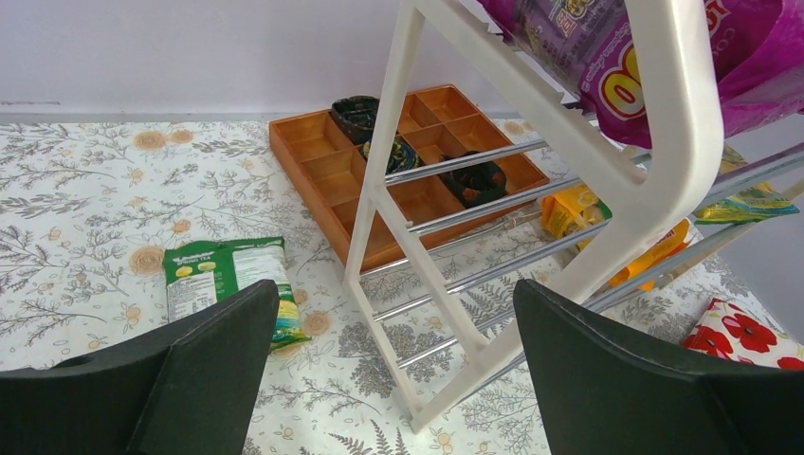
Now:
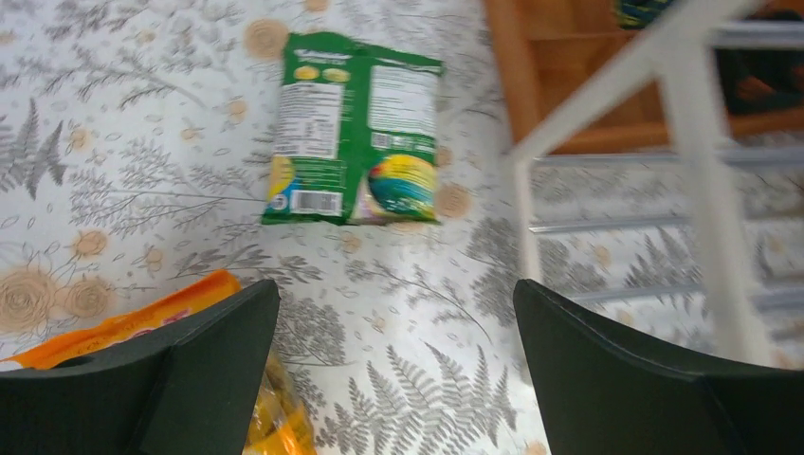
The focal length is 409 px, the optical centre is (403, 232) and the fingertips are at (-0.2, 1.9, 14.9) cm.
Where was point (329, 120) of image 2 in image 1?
[208, 296]
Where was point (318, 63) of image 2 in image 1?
[191, 262]
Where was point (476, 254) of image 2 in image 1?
[346, 353]
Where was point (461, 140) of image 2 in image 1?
[310, 281]
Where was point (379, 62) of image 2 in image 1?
[236, 249]
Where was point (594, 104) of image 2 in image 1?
[361, 233]
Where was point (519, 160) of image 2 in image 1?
[350, 281]
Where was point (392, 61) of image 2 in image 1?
[245, 246]
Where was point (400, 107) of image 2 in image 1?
[258, 272]
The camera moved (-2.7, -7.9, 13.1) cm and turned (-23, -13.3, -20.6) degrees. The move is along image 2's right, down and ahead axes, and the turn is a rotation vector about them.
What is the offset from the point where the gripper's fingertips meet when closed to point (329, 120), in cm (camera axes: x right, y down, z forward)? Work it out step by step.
Same point in image 1: (208, 296)
Lens distortion: small
Without the rotation = (208, 296) rotated by (23, 13.3, 20.6) degrees = (327, 79)
Disparity in y = 79 − 120 = -41 px
Pixels from centre = 79 − 232 = -153 px
Depth = (focal length × move down − pixels from centre × move ahead) ÷ disparity = (409 × (-7.9) − (-153) × 13.1) ÷ (-41) = (-3231.1 − (-2004.3)) ÷ (-41) = -1226.8 ÷ (-41) = 29.9 cm
Right of the camera = (x − centre x) × depth ÷ focal length = (329 − 403) × 29.9 ÷ 409 = -5.4 cm
Down from the camera = (y − centre y) × depth ÷ focal length = (120 − 232) × 29.9 ÷ 409 = -8.2 cm
Offset = (right, down, depth) − fingertips = (-5.4, -8.2, 29.9) − (-0.2, 1.9, 14.9) = (-5.2, -10.1, 15.0) cm
Between the fingers? no
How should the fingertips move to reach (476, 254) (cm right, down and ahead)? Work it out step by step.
Same point in image 1: (346, 353)
Lens distortion: small
Without the rotation = (346, 353) rotated by (23, 13.3, 20.6) degrees = (433, 178)
Disparity in y = 178 − 254 = -76 px
Pixels from centre = 178 − 232 = -54 px
Depth = (focal length × move down − pixels from centre × move ahead) ÷ disparity = (409 × (-7.9) − (-54) × 13.1) ÷ (-76) = (-3231.1 − (-707.4)) ÷ (-76) = -2523.7 ÷ (-76) = 33.2 cm
Right of the camera = (x − centre x) × depth ÷ focal length = (476 − 403) × 33.2 ÷ 409 = 5.9 cm
Down from the camera = (y − centre y) × depth ÷ focal length = (254 − 232) × 33.2 ÷ 409 = 1.8 cm
Offset = (right, down, depth) − fingertips = (5.9, 1.8, 33.2) − (-0.2, 1.9, 14.9) = (6.1, -0.1, 18.3) cm
Between the fingers? no
